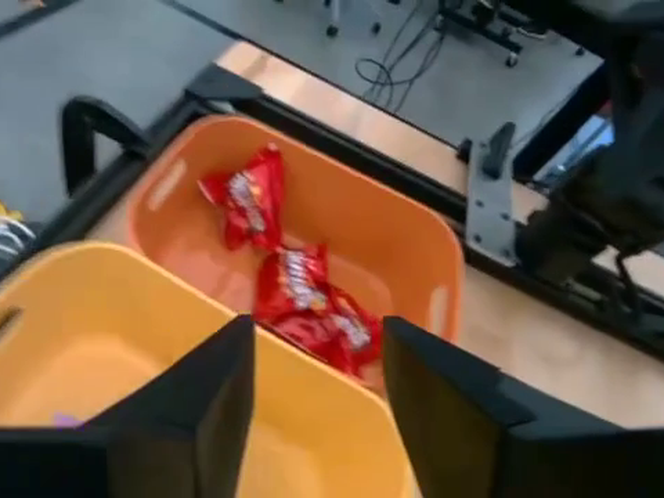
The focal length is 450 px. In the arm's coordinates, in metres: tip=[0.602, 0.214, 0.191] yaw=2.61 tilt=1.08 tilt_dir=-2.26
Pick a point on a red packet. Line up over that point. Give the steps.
Red packet: at (291, 281)
Going straight down, the gripper lands at: (211, 496)
Offset right in the picture ≈ 0.037 m
Offset up in the picture ≈ 0.136 m
Picture right, in the arm's axes = (cos(yaw), sin(yaw)) = (cos(2.61), sin(2.61)) = (-0.862, 0.507)
Picture up, in the arm's axes = (-sin(yaw), cos(yaw)) = (-0.507, -0.862)
Move = offset right · picture right + offset up · picture up = 0.037 · (-0.862, 0.507) + 0.136 · (-0.507, -0.862) = (-0.101, -0.098) m
Goal = tip + move = (0.602, 0.214) + (-0.101, -0.098) = (0.501, 0.116) m
Length of the move = √((-0.101)² + (-0.098)²) = 0.141 m
Lined up to begin with (within 0.02 m)? 0.141 ≥ 0.02, so no
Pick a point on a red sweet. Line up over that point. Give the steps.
Red sweet: at (245, 191)
Going straight down, the gripper lands at: (211, 496)
Offset right in the picture ≈ -0.005 m, after correcting for the viewing angle (in raw pixels, the point is right of the landing spot)
Offset up in the picture ≈ 0.188 m
Picture right, in the arm's axes = (cos(yaw), sin(yaw)) = (cos(2.61), sin(2.61)) = (-0.862, 0.507)
Picture up, in the arm's axes = (-sin(yaw), cos(yaw)) = (-0.507, -0.862)
Move = offset right · picture right + offset up · picture up = -0.005 · (-0.862, 0.507) + 0.188 · (-0.507, -0.862) = (-0.091, -0.165) m
Goal = tip + move = (0.602, 0.214) + (-0.091, -0.165) = (0.511, 0.049) m
Length of the move = √((-0.091)² + (-0.165)²) = 0.188 m
Lined up to begin with (within 0.02 m)? 0.188 ≥ 0.02, so no
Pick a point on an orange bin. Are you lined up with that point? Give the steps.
Orange bin: at (396, 249)
Going straight down, the gripper lands at: (211, 496)
Offset right in the picture ≈ 0.120 m
Offset up in the picture ≈ 0.175 m
Picture right, in the arm's axes = (cos(yaw), sin(yaw)) = (cos(2.61), sin(2.61)) = (-0.862, 0.507)
Picture up, in the arm's axes = (-sin(yaw), cos(yaw)) = (-0.507, -0.862)
Move = offset right · picture right + offset up · picture up = 0.120 · (-0.862, 0.507) + 0.175 · (-0.507, -0.862) = (-0.192, -0.090) m
Goal = tip + move = (0.602, 0.214) + (-0.192, -0.090) = (0.410, 0.124) m
Length of the move = √((-0.192)² + (-0.090)²) = 0.212 m
Lined up (within 0.02 m)? 0.212 ≥ 0.02, so no
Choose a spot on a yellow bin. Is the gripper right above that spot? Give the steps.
Yellow bin: at (91, 320)
Going straight down, the gripper lands at: (211, 496)
Offset right in the picture ≈ -0.083 m
Offset up in the picture ≈ 0.080 m
Picture right, in the arm's axes = (cos(yaw), sin(yaw)) = (cos(2.61), sin(2.61)) = (-0.862, 0.507)
Picture up, in the arm's axes = (-sin(yaw), cos(yaw)) = (-0.507, -0.862)
Move = offset right · picture right + offset up · picture up = -0.083 · (-0.862, 0.507) + 0.080 · (-0.507, -0.862) = (0.031, -0.111) m
Goal = tip + move = (0.602, 0.214) + (0.031, -0.111) = (0.633, 0.103) m
Length of the move = √(0.031² + (-0.111)²) = 0.115 m
Lined up (within 0.02 m)? 0.115 ≥ 0.02, so no
